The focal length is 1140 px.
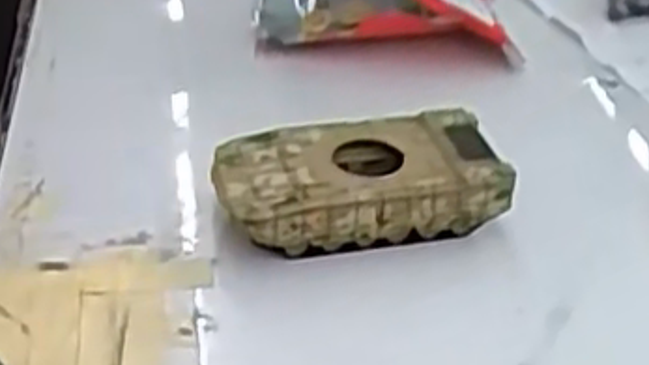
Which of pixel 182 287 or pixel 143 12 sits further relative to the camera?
pixel 143 12

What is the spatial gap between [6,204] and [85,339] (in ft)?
0.239

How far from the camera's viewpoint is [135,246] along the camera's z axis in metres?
0.380

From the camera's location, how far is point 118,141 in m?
0.933

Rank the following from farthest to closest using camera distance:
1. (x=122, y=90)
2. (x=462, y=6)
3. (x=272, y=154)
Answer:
(x=122, y=90), (x=462, y=6), (x=272, y=154)

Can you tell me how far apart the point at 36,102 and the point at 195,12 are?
0.633 feet

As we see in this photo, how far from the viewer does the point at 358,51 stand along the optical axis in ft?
1.623

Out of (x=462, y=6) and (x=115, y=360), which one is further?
(x=462, y=6)

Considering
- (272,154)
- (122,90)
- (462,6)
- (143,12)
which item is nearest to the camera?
(272,154)

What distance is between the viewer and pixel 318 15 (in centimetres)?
51.1

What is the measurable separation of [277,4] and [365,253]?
0.586ft

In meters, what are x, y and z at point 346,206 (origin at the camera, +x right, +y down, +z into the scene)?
(0.007, 0.008, 0.367)

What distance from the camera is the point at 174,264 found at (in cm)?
37.2

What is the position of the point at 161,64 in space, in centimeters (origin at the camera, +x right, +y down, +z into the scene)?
(-12.0, -8.7, 84.4)

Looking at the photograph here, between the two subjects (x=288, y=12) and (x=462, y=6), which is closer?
(x=462, y=6)

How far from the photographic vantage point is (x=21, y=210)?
0.393m

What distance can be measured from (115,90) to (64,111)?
0.048 m

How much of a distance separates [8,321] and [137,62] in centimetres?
51.1

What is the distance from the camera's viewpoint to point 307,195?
367 millimetres

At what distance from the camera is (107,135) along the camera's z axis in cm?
92.2

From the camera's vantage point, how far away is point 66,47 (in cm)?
79.1

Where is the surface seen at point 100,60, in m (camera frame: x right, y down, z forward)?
(-0.161, -0.087, 0.820)
